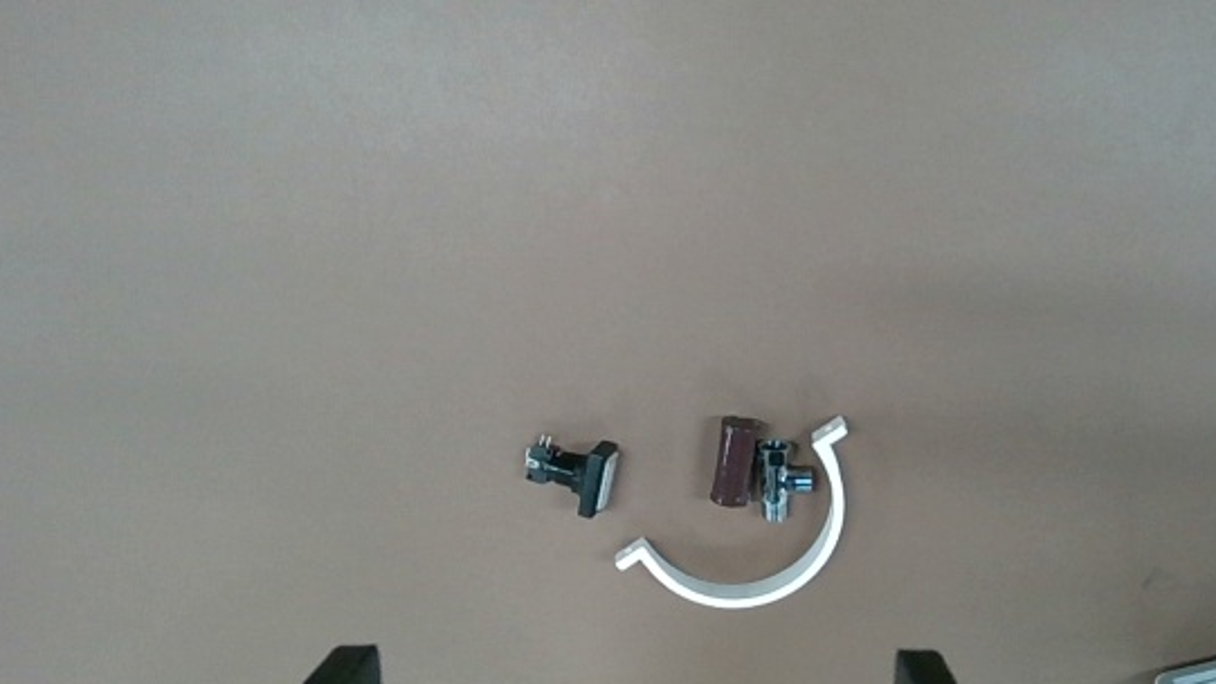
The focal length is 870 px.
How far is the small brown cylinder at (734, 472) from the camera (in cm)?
63.4
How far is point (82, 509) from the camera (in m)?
0.679
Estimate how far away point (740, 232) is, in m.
0.609
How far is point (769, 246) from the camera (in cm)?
61.0
